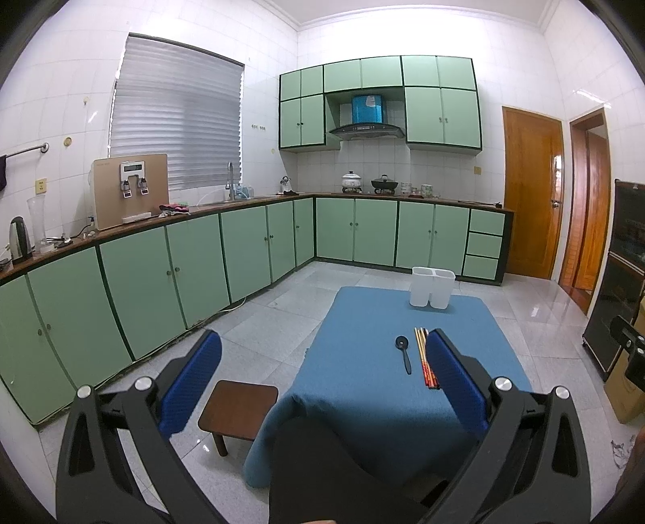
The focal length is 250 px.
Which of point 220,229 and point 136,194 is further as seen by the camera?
point 220,229

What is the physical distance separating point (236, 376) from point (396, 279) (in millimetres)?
1760

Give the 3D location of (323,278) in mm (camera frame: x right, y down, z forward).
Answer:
(-2, 140, 2419)

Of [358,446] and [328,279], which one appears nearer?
[358,446]

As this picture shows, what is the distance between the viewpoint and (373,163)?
9.252ft

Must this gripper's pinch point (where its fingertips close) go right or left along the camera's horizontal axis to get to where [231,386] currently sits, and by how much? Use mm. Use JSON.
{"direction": "left", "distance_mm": 337}

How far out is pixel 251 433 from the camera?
60.2cm

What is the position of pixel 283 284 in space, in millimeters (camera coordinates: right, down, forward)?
(-375, 185, 2278)

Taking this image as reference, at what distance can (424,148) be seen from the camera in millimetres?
2383

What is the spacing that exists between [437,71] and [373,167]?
1441 millimetres

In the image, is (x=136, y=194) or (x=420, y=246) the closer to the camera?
(x=136, y=194)

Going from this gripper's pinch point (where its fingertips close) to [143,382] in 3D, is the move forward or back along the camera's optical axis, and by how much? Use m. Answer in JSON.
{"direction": "back", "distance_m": 0.066}

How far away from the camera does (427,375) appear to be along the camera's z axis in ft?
1.605

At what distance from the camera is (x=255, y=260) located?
1957 mm

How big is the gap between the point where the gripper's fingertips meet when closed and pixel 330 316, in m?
0.656

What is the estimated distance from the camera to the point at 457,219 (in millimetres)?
2116

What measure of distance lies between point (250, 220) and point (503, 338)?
5.810 ft

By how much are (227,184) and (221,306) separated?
1.224 meters

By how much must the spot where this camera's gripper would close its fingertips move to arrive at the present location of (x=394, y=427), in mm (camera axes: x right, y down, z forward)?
(141, 294, 277)

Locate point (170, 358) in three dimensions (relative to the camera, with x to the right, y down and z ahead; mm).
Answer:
(-906, 554, 1186)

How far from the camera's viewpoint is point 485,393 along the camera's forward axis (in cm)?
6.5

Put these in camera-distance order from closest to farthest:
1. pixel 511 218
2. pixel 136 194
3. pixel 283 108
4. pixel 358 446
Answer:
pixel 358 446, pixel 136 194, pixel 511 218, pixel 283 108

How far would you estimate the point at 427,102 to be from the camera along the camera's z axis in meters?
1.937

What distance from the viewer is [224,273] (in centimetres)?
167.4

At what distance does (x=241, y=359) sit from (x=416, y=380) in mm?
1063

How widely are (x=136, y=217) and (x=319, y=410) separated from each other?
140.7cm

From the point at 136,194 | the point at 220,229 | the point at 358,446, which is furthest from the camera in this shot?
the point at 220,229
